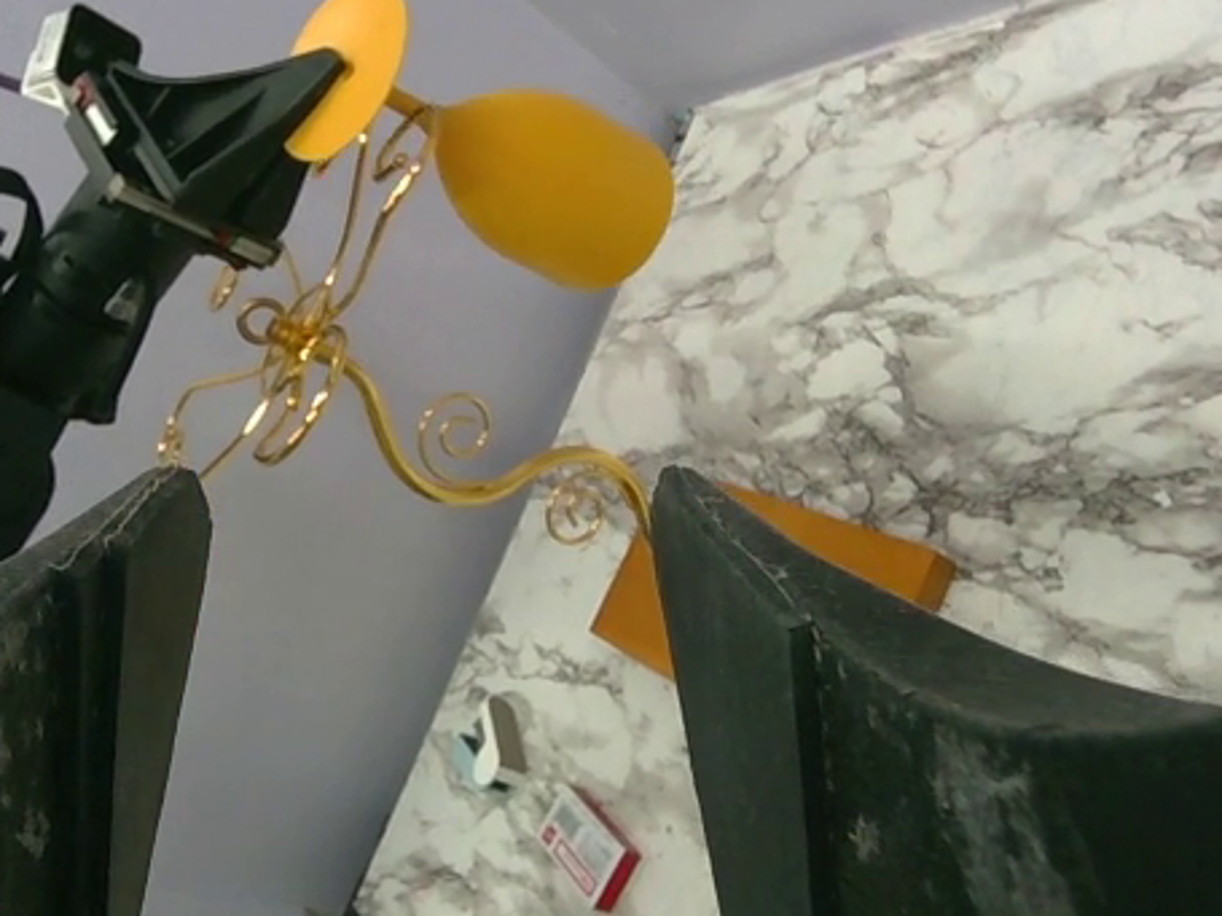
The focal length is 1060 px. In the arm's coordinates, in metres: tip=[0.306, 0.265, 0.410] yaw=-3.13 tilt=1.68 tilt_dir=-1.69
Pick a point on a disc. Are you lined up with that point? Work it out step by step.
Disc: at (358, 22)
Going straight down, the gripper lands: right of the image
Offset right in the image ≈ -0.058 m
Offset up in the image ≈ 0.286 m
Image right, in the arm's axes = (cos(yaw), sin(yaw)) = (cos(-3.13), sin(-3.13)) = (-1.000, -0.012)
Image up, in the arm's axes = (-sin(yaw), cos(yaw)) = (0.012, -1.000)
Move = offset right · image right + offset up · image up = -0.058 · (-1.000, -0.012) + 0.286 · (0.012, -1.000) = (0.061, -0.285) m
Goal = tip + move = (0.306, 0.265) + (0.061, -0.285) = (0.367, -0.020) m
Distance to move = √(0.061² + (-0.285)²) = 0.291 m
Lined up (within 0.02 m)? 0.291 ≥ 0.02, so no
